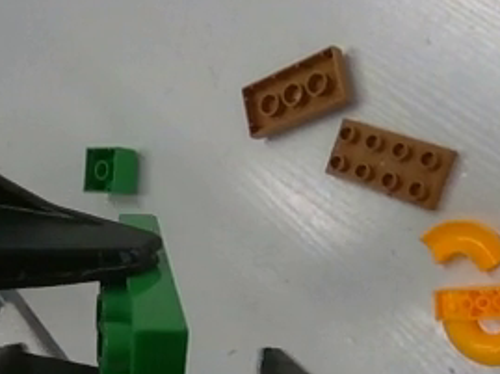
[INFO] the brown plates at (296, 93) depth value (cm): 42.2
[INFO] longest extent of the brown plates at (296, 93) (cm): 6.6
